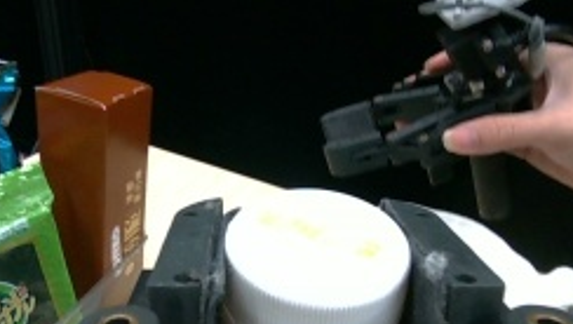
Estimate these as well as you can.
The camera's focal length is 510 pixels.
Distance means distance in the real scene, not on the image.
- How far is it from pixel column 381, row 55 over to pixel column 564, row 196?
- 0.51 m
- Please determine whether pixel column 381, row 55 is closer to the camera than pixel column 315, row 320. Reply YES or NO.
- NO
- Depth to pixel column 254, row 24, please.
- 1.22 m
